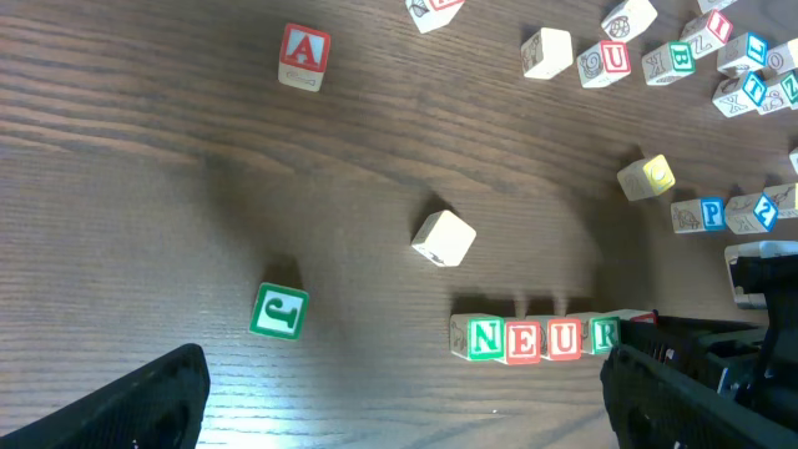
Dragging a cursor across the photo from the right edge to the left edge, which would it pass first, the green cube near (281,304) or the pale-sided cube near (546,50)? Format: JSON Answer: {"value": "the pale-sided cube"}
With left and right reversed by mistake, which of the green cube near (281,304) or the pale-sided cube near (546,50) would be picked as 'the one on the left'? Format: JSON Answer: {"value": "the pale-sided cube"}
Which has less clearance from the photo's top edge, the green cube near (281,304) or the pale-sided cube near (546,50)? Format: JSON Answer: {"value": "the pale-sided cube"}
